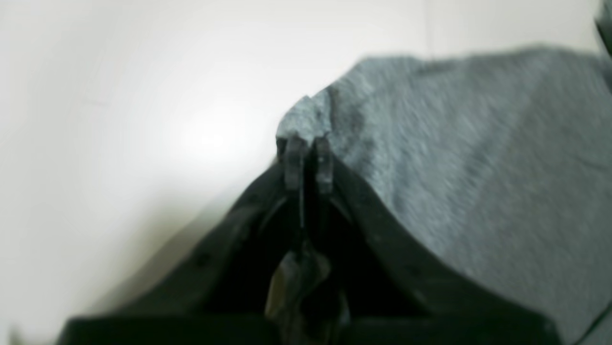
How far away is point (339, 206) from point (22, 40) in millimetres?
122

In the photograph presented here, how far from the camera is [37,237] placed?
8.7cm

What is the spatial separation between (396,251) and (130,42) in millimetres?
118

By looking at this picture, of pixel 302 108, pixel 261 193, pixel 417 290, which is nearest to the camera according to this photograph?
pixel 417 290

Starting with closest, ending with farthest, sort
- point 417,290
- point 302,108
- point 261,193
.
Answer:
point 417,290 → point 261,193 → point 302,108

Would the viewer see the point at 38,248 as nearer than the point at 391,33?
Yes

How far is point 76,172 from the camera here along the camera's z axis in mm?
91

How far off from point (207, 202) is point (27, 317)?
0.227 ft

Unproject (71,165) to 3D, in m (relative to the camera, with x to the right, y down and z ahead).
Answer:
(-0.085, -0.004, 0.091)

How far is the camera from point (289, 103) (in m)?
0.119

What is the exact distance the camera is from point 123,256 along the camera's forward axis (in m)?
0.096

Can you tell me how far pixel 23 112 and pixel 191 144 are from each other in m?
0.054

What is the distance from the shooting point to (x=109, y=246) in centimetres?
9.5

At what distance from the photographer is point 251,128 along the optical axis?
0.372 feet

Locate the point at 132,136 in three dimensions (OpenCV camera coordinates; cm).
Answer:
(-6.8, -1.5, 9.8)

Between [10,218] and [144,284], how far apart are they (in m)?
0.048

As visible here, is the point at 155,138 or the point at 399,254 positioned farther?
the point at 155,138

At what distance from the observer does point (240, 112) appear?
112 millimetres

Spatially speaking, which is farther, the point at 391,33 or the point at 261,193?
the point at 391,33

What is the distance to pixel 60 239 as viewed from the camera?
0.294ft

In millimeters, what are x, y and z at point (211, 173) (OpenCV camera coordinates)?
(-41, -1, 108)

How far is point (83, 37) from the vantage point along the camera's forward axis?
0.304 ft
